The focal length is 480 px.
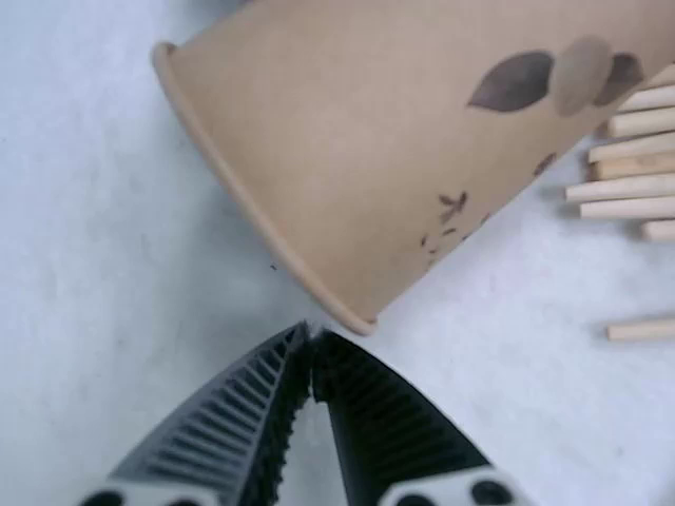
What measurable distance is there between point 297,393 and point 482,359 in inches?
1.87

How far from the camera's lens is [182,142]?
0.14 meters

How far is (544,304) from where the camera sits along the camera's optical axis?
0.12m

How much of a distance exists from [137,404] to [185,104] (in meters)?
0.10

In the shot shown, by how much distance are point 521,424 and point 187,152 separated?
118mm

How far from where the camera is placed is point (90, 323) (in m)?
0.15

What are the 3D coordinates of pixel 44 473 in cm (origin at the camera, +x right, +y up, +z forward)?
(-8.9, -7.2, 15.1)

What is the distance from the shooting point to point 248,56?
79mm

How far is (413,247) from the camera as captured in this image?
0.288 ft

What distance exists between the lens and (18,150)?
0.16 metres

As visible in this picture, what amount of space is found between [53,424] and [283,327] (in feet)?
0.27

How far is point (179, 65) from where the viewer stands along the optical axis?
0.08 metres

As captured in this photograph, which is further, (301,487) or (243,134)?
(301,487)

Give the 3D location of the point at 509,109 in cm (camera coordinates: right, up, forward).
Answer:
(3.0, 2.3, 8.0)

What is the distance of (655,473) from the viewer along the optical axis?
11.2cm

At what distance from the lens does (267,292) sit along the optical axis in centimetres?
13.6

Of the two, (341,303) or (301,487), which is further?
(301,487)

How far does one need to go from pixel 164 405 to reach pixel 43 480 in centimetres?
5.0

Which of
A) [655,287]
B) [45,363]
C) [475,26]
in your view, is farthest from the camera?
[45,363]

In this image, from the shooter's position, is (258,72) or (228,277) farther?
(228,277)

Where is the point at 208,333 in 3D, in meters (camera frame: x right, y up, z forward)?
(-0.035, -0.025, 0.140)

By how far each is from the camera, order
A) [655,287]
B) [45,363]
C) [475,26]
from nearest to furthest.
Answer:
[475,26]
[655,287]
[45,363]

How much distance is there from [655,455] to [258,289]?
0.348ft
